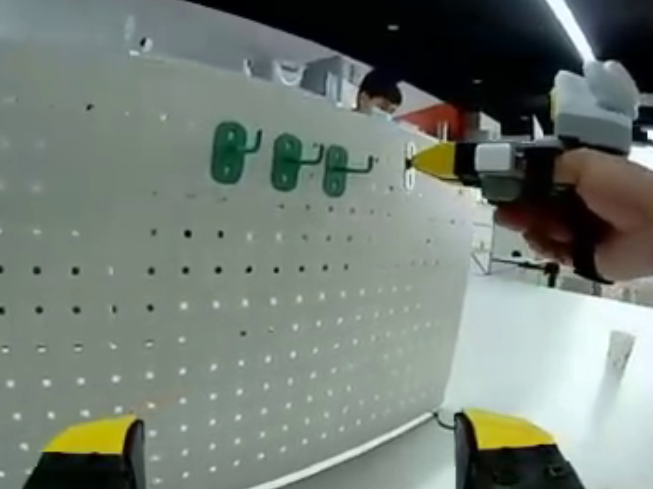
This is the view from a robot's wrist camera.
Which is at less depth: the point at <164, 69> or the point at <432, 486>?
the point at <164, 69>
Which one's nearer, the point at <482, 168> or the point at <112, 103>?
the point at <112, 103>
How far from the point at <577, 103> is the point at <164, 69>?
approximately 0.290 m
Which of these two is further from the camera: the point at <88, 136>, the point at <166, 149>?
the point at <166, 149>
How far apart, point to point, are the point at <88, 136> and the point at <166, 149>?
approximately 0.054 m
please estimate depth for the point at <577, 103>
approximately 0.229 m
